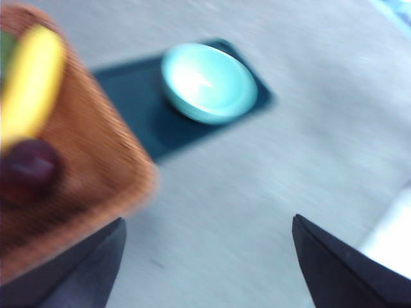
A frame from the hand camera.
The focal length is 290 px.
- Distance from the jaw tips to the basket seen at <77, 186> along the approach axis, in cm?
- about 18.2 cm
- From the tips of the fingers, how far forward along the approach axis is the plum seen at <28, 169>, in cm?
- about 12.8 cm
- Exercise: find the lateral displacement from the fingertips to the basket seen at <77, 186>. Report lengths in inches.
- left: 5.7 in
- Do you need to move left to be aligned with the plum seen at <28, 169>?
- yes
